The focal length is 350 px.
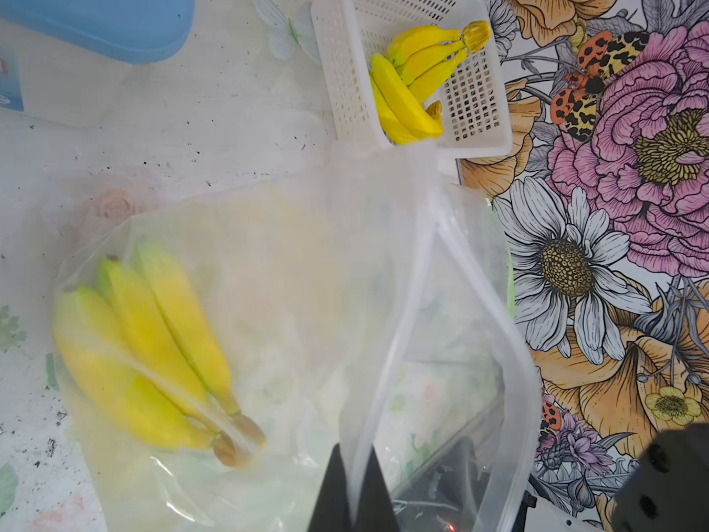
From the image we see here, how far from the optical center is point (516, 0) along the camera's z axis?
2.129ft

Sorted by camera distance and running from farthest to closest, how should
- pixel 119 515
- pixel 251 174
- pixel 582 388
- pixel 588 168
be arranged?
pixel 582 388 > pixel 588 168 > pixel 251 174 > pixel 119 515

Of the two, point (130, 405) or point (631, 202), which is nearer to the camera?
point (130, 405)

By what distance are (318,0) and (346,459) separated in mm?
517

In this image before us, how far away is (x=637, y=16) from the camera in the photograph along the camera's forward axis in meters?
0.53

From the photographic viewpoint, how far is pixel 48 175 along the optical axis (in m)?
0.28

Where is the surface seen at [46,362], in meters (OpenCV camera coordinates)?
(-0.233, 0.068, 0.269)

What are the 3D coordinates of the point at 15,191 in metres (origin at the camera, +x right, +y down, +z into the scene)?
(-0.257, -0.053, 0.268)

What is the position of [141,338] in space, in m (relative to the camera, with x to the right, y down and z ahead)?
(-0.157, 0.050, 0.263)

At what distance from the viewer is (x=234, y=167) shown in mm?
385

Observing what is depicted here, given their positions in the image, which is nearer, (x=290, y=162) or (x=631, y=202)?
(x=290, y=162)

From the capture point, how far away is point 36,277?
0.27 m

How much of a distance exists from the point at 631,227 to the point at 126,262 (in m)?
0.70

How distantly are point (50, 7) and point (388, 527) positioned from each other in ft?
0.72

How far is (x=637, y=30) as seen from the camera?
1.744 feet

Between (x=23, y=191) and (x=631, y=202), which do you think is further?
(x=631, y=202)

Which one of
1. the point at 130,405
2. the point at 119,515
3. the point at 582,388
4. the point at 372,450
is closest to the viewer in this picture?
the point at 372,450

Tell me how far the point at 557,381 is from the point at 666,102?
0.48m

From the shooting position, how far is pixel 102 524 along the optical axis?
28.0cm

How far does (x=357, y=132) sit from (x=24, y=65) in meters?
0.30

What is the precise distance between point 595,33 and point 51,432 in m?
0.83

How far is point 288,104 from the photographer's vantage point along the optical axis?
44.1cm

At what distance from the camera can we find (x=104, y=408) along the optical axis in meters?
0.26
